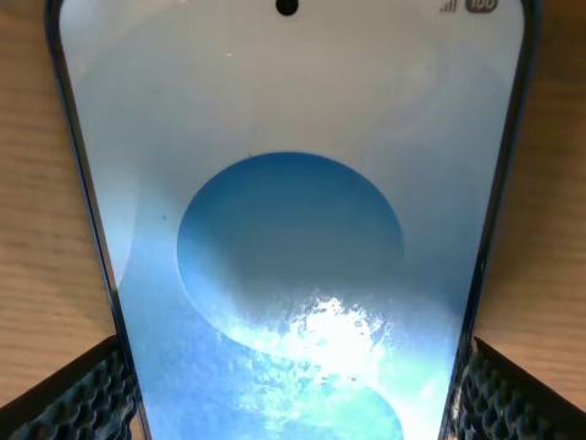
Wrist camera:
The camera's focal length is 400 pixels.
**Am I, at my fingertips, closer than 100 millimetres to the phone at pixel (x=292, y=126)? True or false?**
true

